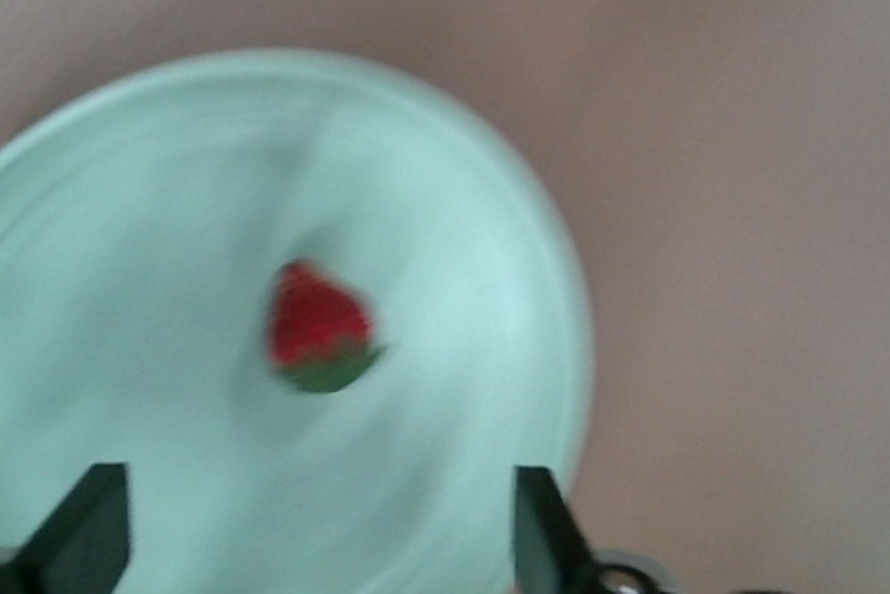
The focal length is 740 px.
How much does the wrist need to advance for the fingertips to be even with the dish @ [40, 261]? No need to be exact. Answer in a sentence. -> Depth-wise, along the approach, the dish @ [40, 261] lies in front of the fingers by 3 centimetres.
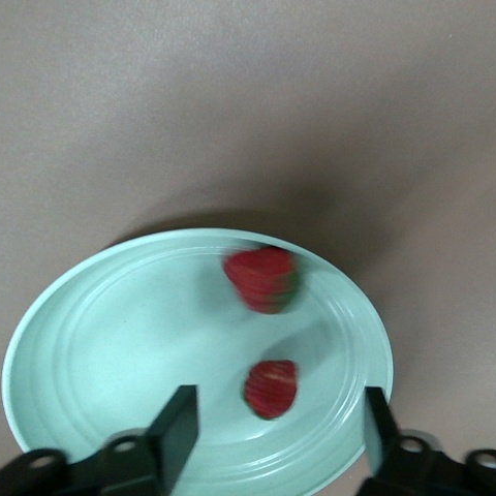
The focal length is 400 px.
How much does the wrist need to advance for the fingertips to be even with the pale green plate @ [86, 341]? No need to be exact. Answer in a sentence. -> Depth-wise, along the approach, the pale green plate @ [86, 341] lies in front of the fingers by 4 centimetres.
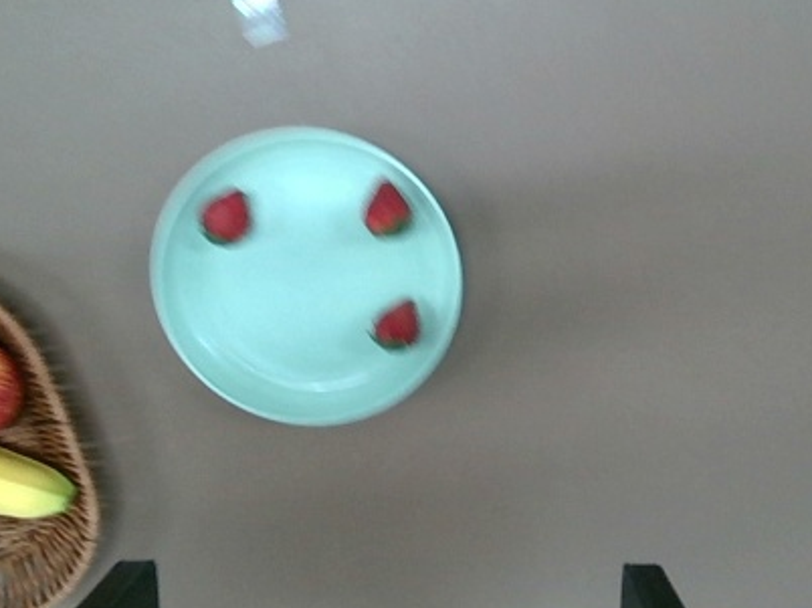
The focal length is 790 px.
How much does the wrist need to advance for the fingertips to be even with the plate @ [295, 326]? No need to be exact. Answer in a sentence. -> Depth-wise, along the approach, the plate @ [295, 326] lies in front of the fingers by 37 centimetres.
